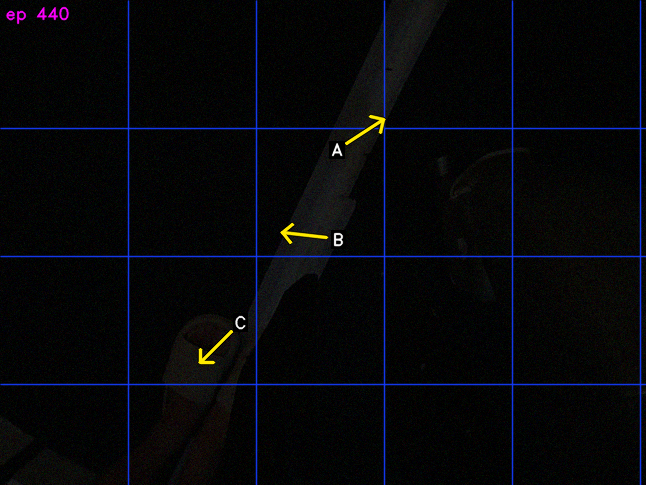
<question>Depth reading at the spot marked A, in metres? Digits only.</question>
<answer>0.603</answer>
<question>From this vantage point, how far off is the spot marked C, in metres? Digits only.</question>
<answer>0.680</answer>
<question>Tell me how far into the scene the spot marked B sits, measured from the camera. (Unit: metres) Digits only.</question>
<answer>0.642</answer>
